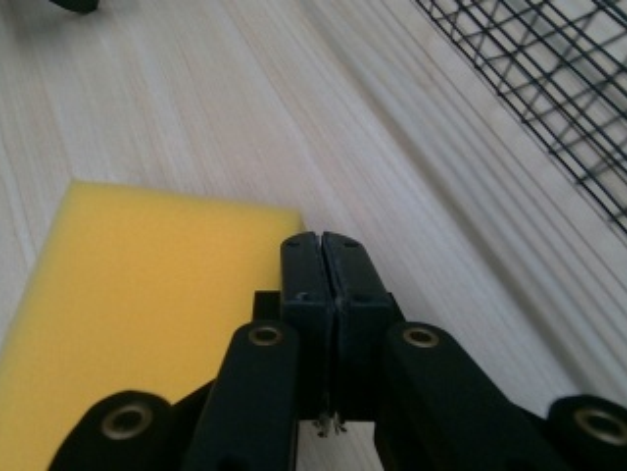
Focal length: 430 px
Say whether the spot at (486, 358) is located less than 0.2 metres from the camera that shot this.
Yes
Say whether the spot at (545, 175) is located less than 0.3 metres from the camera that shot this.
Yes
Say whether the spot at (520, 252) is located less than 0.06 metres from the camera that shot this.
No
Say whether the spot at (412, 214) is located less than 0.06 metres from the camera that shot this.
No
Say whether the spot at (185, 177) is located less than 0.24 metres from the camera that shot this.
Yes
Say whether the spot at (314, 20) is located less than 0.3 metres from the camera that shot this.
Yes
